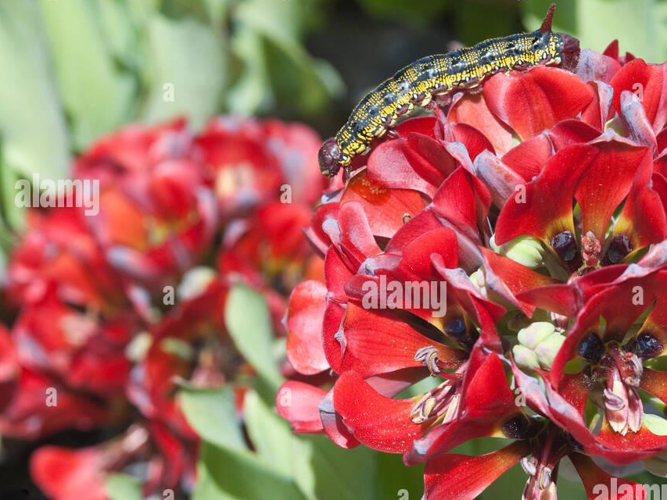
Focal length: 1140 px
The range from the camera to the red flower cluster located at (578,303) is 22 centimetres.
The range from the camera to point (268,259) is 38 centimetres.
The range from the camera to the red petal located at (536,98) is 24 centimetres.
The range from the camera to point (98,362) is 38 centimetres.
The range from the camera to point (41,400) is 39 centimetres.
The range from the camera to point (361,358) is 24 centimetres.
